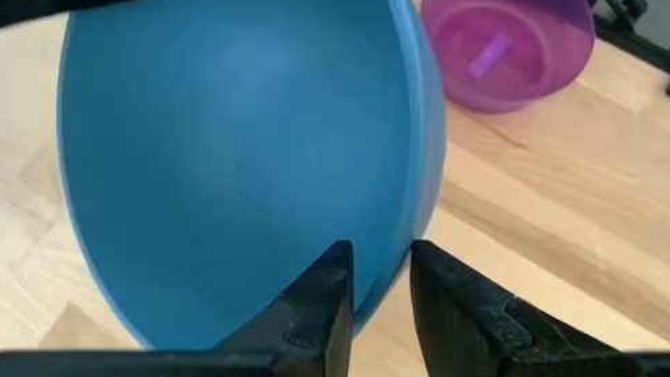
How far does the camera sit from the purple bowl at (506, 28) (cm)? About 34 centimeters.
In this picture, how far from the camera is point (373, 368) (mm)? About 281 millimeters.
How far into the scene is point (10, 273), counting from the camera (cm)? About 31 centimeters.
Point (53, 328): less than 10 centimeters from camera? No.
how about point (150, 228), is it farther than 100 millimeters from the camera Yes.
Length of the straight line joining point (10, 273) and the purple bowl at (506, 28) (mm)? About 402 millimeters.
